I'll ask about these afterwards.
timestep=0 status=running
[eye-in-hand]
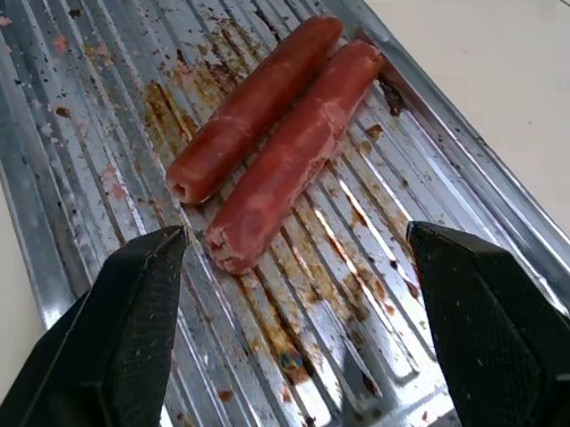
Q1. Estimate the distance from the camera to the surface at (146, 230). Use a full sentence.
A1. The camera sees the surface at (146, 230) at a depth of 12.7 centimeters.

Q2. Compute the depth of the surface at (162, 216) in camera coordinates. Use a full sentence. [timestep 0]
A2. From the lens, the surface at (162, 216) is about 13.0 centimeters away.

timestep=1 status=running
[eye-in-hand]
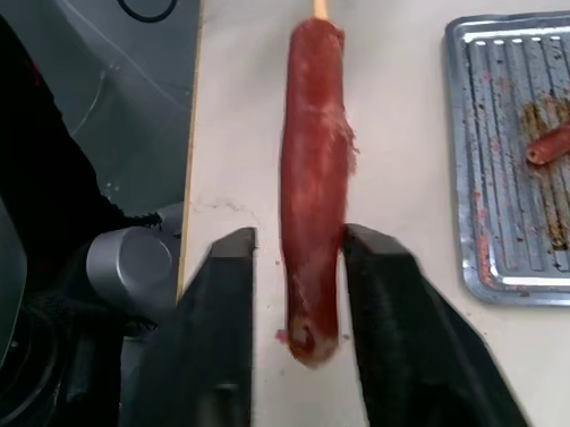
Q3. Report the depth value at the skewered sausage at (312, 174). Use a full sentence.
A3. The skewered sausage at (312, 174) has a depth from the camera of 9.4 centimeters.

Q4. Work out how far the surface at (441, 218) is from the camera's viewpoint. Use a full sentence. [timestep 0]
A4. The camera sees the surface at (441, 218) at a depth of 14.0 centimeters.

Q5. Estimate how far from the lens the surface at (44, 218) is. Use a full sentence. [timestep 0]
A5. In camera coordinates, the surface at (44, 218) has a depth of 12.1 centimeters.

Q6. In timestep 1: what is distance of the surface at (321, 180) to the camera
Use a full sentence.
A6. In camera coordinates, the surface at (321, 180) has a depth of 9.4 centimeters.

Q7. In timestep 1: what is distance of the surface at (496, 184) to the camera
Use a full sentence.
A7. The estimated depth of the surface at (496, 184) from the camera is 25.5 centimeters.

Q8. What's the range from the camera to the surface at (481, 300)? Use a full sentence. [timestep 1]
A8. The range from the camera to the surface at (481, 300) is 23.1 centimeters.

